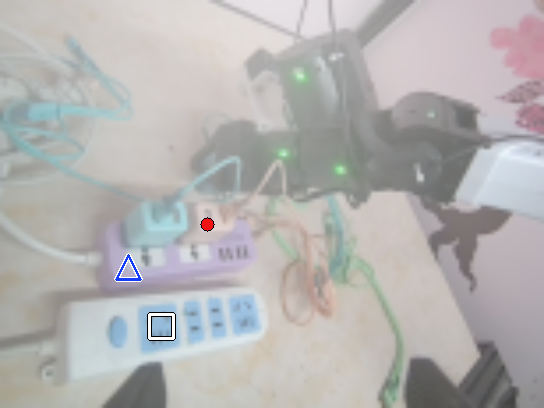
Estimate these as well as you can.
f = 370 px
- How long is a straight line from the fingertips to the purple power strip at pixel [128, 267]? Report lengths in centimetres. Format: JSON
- {"answer_cm": 25.3}
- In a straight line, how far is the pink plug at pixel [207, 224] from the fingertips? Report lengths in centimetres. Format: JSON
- {"answer_cm": 24.3}
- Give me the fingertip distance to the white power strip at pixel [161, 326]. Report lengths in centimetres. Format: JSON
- {"answer_cm": 24.7}
